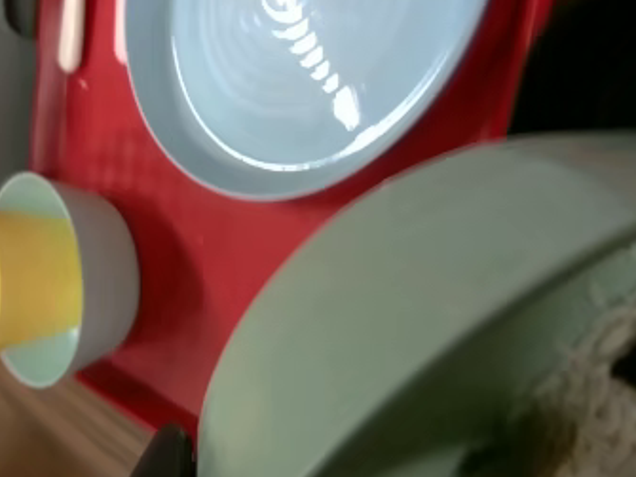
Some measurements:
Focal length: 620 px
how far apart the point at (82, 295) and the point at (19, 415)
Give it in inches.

8.1 inches

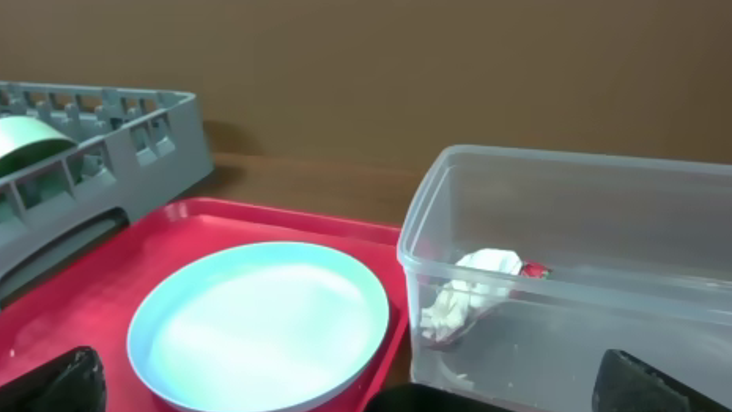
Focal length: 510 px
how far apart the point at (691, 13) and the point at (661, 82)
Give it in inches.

2.7 inches

